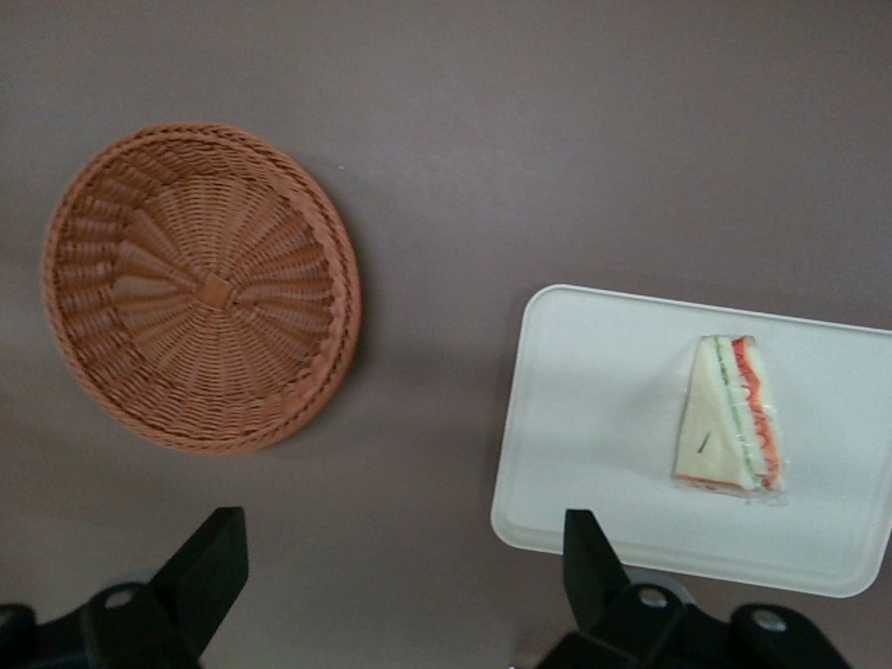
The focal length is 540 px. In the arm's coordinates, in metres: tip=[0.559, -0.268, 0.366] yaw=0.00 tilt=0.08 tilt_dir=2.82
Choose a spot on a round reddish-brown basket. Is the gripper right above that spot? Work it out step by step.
Round reddish-brown basket: pixel (201, 287)
Going straight down, the gripper lands at: (464, 343)
Offset right in the image: about -0.250 m
Offset up in the image: about 0.055 m
Image right, in the arm's axes = (cos(yaw), sin(yaw)) = (cos(0.00), sin(0.00)) = (1.000, 0.000)
Image up, in the arm's axes = (-sin(yaw), cos(yaw)) = (0.000, 1.000)
Move = offset right * image right + offset up * image up = -0.250 * (1.000, 0.000) + 0.055 * (0.000, 1.000) = (-0.250, 0.055) m
Target = tip + move = (0.559, -0.268) + (-0.250, 0.055) = (0.309, -0.213) m
Distance to move = sqrt((-0.250)^2 + 0.055^2) = 0.256 m
Lined up (within 0.02 m)? 0.256 >= 0.02, so no
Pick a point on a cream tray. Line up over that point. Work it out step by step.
Cream tray: pixel (584, 418)
Going straight down, the gripper lands at: (464, 343)
Offset right in the image: about 0.117 m
Offset up in the image: about -0.073 m
Image right, in the arm's axes = (cos(yaw), sin(yaw)) = (cos(0.00), sin(0.00)) = (1.000, 0.000)
Image up, in the arm's axes = (-sin(yaw), cos(yaw)) = (0.000, 1.000)
Move = offset right * image right + offset up * image up = 0.117 * (1.000, 0.000) + (-0.073) * (0.000, 1.000) = (0.117, -0.073) m
Target = tip + move = (0.559, -0.268) + (0.117, -0.073) = (0.676, -0.341) m
Distance to move = sqrt(0.117^2 + (-0.073)^2) = 0.138 m
Already lined up (within 0.02 m)? 0.138 >= 0.02, so no
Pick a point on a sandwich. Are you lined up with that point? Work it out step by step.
Sandwich: pixel (733, 416)
Going straight down, the gripper lands at: (464, 343)
Offset right in the image: about 0.231 m
Offset up in the image: about -0.054 m
Image right, in the arm's axes = (cos(yaw), sin(yaw)) = (cos(0.00), sin(0.00)) = (1.000, 0.000)
Image up, in the arm's axes = (-sin(yaw), cos(yaw)) = (0.000, 1.000)
Move = offset right * image right + offset up * image up = 0.231 * (1.000, 0.000) + (-0.054) * (0.000, 1.000) = (0.231, -0.054) m
Target = tip + move = (0.559, -0.268) + (0.231, -0.054) = (0.790, -0.322) m
Distance to move = sqrt(0.231^2 + (-0.054)^2) = 0.237 m
Lined up (within 0.02 m)? 0.237 >= 0.02, so no
